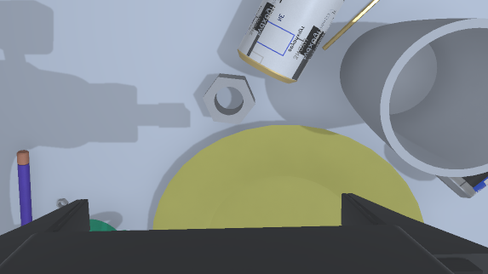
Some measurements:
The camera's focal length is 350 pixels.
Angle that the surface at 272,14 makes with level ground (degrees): 37°
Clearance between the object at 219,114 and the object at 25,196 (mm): 185mm
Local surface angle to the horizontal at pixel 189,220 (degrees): 14°
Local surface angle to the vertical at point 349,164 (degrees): 77°
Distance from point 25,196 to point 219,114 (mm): 217mm
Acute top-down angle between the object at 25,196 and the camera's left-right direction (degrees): 83°
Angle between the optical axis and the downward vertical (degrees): 19°
